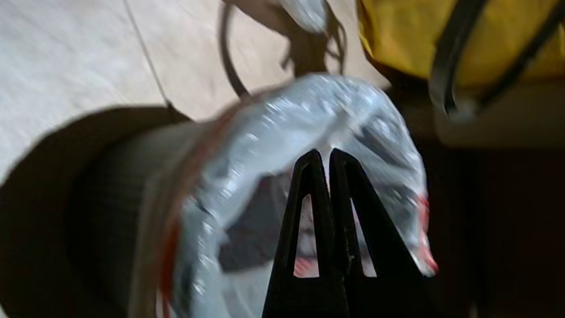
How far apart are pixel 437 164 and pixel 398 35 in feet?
1.318

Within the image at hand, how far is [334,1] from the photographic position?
66.8cm

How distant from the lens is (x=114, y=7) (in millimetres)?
407

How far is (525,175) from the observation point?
0.910m

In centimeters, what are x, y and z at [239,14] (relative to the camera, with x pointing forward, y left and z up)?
(53.1, 5.9, 19.6)

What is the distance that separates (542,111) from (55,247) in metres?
0.690

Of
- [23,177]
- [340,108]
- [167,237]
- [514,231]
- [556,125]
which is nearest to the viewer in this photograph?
[167,237]

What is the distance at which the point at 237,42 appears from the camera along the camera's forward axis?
0.529 metres

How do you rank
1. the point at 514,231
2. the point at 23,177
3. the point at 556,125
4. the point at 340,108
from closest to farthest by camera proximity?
the point at 340,108
the point at 23,177
the point at 556,125
the point at 514,231

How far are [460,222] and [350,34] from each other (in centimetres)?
66.6

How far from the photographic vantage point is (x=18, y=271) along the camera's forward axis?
0.355 meters

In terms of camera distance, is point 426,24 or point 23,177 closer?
point 23,177

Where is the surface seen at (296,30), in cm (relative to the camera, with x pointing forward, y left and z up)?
(61.1, -2.2, 20.3)

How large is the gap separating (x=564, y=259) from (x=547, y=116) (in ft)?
1.732

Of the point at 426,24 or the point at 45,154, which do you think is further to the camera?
the point at 426,24

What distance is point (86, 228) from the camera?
37.9 centimetres

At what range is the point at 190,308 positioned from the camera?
169 millimetres

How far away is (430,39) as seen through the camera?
0.671m

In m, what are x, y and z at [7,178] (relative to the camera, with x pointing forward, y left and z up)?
(0.346, 0.249, -0.018)

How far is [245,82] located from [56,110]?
247 mm

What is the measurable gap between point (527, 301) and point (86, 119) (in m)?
1.155

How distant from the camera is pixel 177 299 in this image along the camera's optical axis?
171mm
